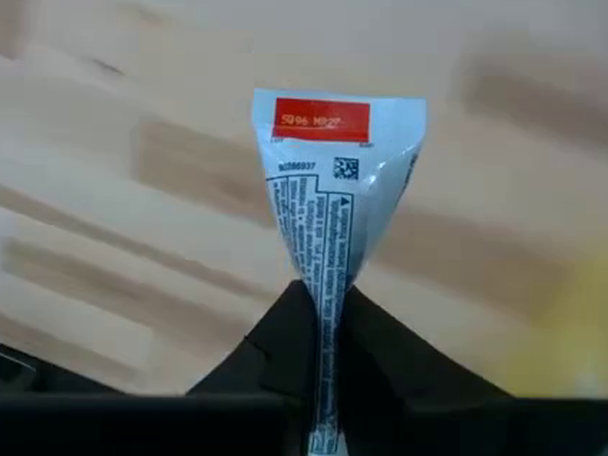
Depth reading at the red label located at [310, 119]?
A) 5 centimeters B) 17 centimeters C) 3 centimeters D) 9 centimeters
D

How long is the red label located at [310, 119] in actual size? I need it in centimeters.
2 centimeters

